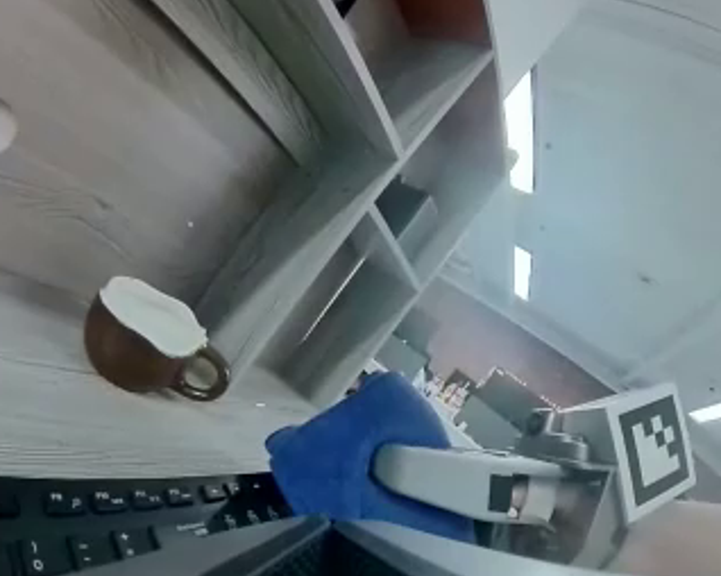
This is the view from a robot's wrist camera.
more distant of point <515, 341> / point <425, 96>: Point <515, 341>.
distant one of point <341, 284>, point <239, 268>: Point <341, 284>.
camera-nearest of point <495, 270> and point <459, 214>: Point <459, 214>.
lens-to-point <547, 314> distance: 478.5 cm.
